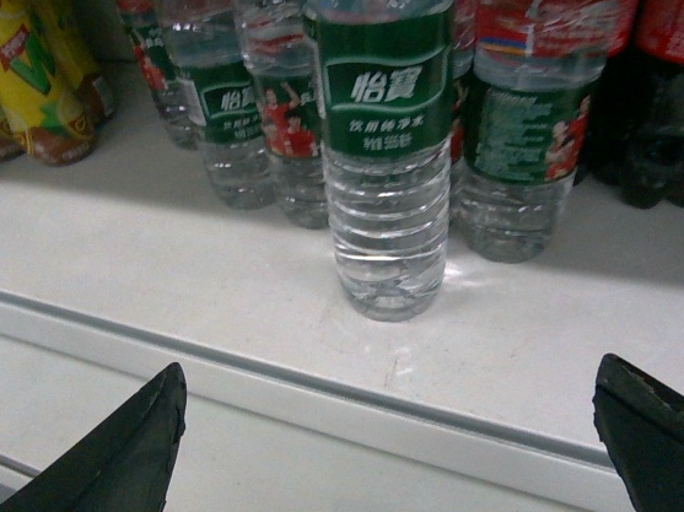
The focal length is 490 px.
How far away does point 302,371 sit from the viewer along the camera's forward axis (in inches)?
10.63

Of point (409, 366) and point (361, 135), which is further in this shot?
point (409, 366)

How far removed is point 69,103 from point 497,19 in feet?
1.262

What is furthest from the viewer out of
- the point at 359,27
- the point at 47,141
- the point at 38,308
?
the point at 47,141

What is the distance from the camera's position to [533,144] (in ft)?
0.824

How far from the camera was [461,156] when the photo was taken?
0.293 m

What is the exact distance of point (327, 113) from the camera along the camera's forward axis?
7.93 inches

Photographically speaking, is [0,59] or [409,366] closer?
[409,366]

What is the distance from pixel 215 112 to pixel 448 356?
21.4 cm

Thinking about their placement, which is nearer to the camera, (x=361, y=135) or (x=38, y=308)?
(x=361, y=135)

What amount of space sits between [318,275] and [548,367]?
0.148 metres

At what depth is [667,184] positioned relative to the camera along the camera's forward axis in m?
0.320

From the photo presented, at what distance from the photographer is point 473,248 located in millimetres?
320

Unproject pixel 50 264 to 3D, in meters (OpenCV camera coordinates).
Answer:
(-0.217, 0.006, 0.362)

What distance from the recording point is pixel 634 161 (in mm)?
321

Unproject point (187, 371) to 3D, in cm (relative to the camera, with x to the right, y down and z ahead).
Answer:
(-9.4, 7.0, 29.4)

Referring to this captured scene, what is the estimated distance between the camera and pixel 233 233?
36.6cm

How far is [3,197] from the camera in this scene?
438 mm

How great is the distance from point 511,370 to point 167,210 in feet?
0.940

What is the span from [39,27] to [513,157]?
396 mm

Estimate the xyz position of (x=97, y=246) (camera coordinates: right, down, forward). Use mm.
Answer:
(-187, -7, 373)

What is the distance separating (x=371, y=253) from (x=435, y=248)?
1.37 inches

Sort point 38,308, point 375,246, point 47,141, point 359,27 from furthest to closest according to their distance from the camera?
1. point 47,141
2. point 38,308
3. point 375,246
4. point 359,27
